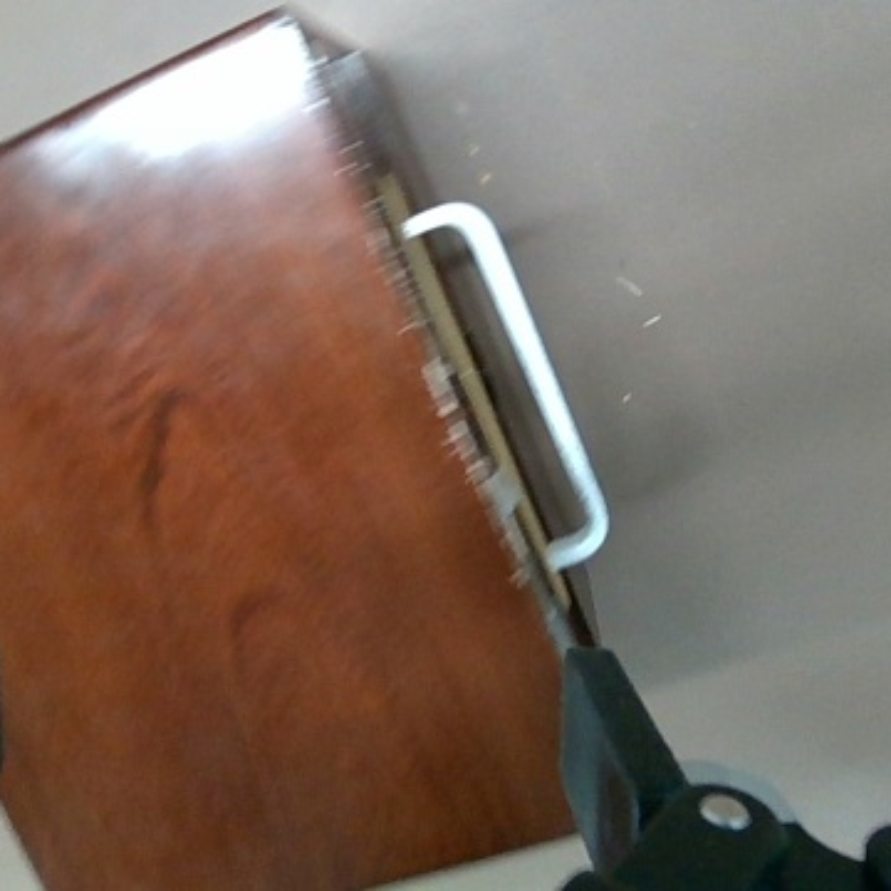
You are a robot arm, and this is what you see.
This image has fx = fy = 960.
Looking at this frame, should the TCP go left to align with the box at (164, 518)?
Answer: yes
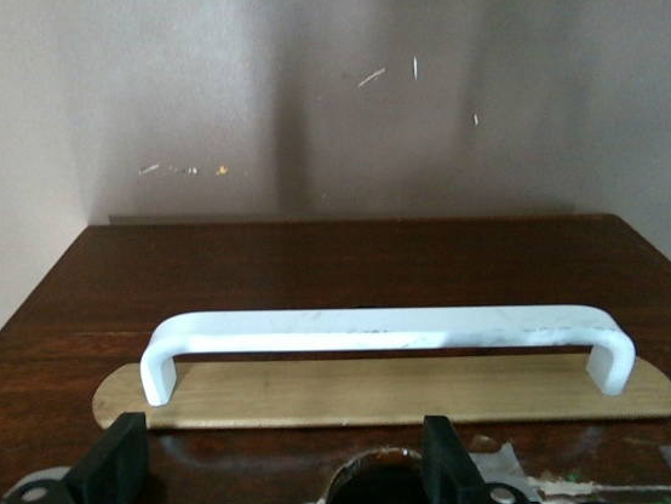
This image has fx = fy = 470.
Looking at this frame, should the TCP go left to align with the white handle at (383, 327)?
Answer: no
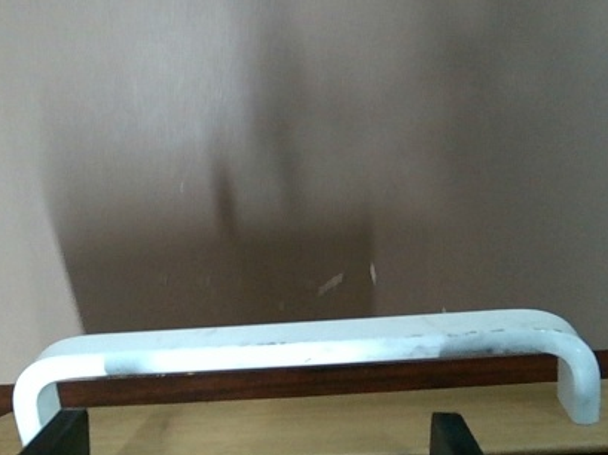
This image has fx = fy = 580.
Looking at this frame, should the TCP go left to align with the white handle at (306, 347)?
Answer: no
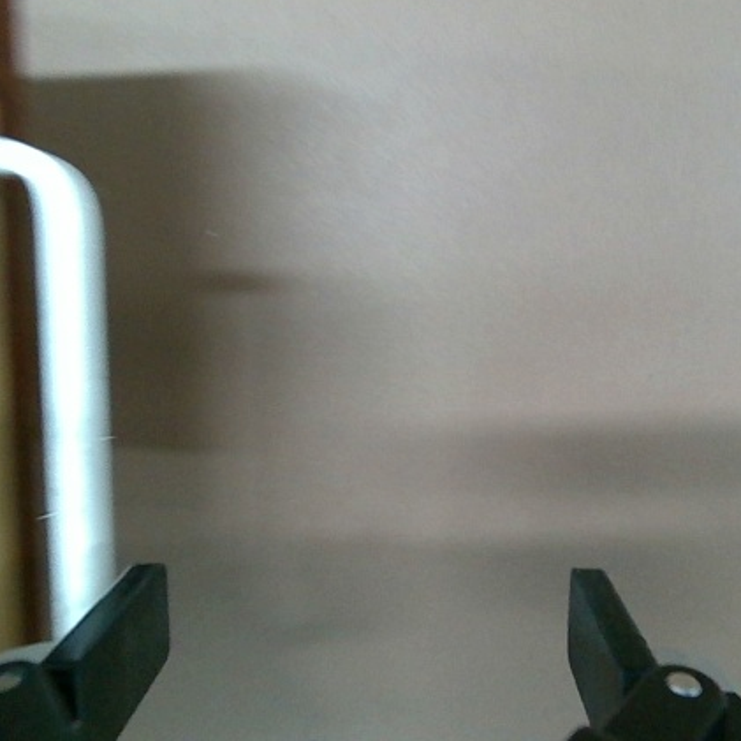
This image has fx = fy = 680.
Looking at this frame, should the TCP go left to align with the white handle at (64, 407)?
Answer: yes
